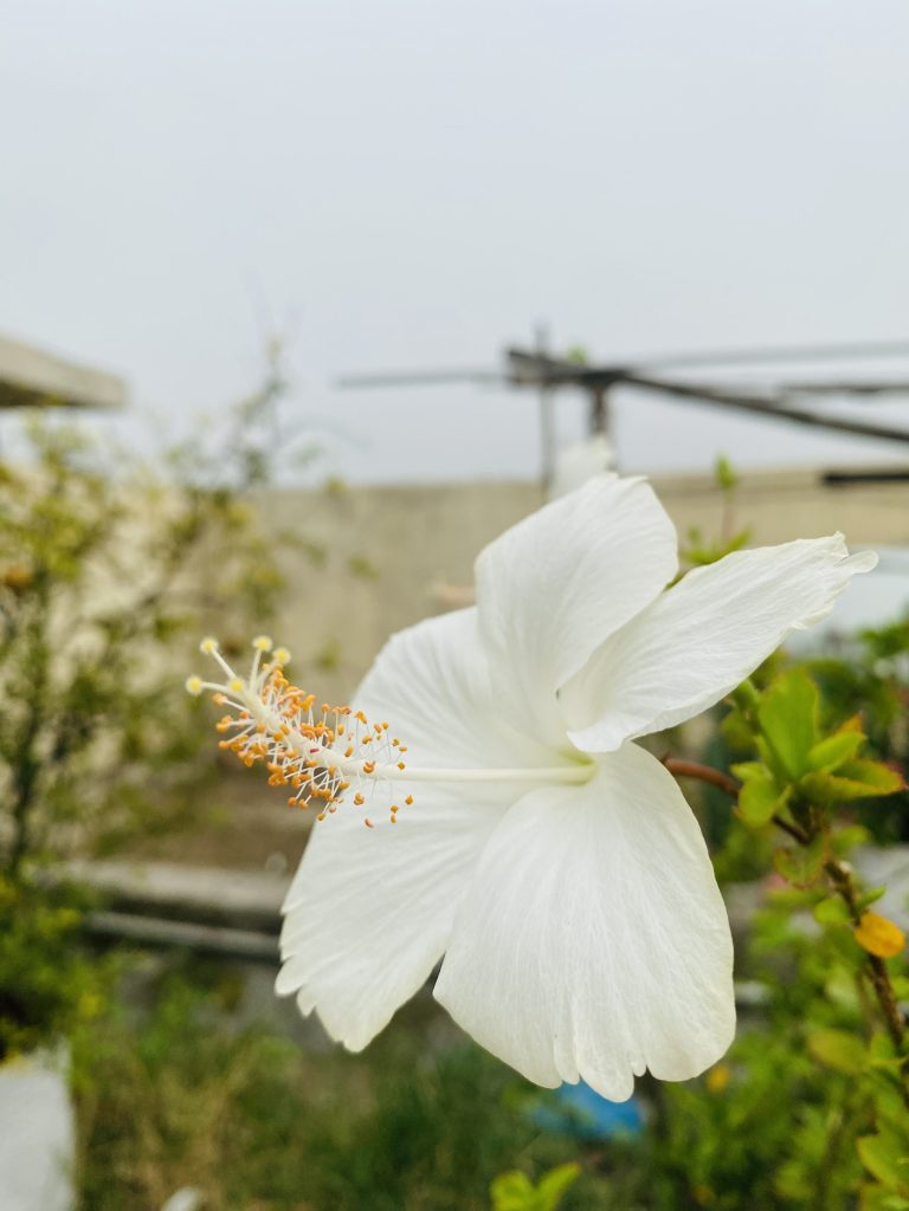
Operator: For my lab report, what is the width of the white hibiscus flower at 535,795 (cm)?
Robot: 9.9 cm
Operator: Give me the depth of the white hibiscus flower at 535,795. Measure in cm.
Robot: 21.1 cm
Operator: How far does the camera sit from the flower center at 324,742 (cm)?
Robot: 22.7 cm
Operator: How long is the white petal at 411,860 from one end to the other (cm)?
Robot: 7.7 cm
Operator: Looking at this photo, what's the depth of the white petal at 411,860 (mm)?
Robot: 216 mm
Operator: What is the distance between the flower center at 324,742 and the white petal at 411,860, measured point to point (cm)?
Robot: 2.7 cm
